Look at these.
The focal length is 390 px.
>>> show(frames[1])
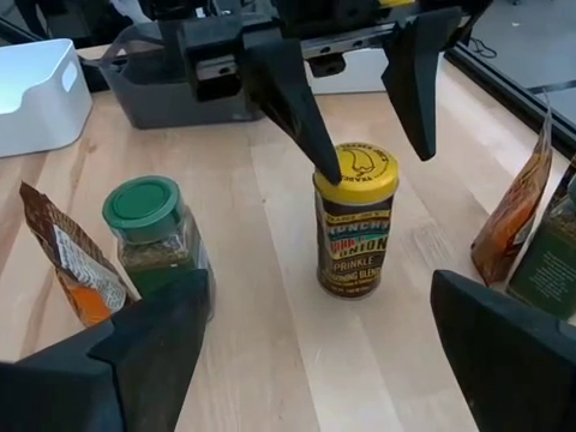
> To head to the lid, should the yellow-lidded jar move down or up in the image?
Up.
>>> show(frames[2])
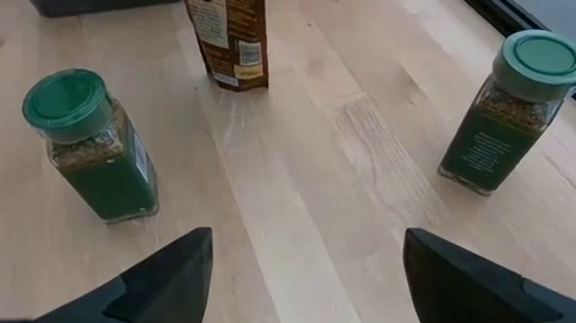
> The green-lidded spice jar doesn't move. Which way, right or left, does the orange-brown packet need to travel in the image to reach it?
Right.
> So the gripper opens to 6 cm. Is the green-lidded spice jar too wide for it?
No.
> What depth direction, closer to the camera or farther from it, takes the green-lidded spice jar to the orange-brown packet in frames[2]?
Farther.
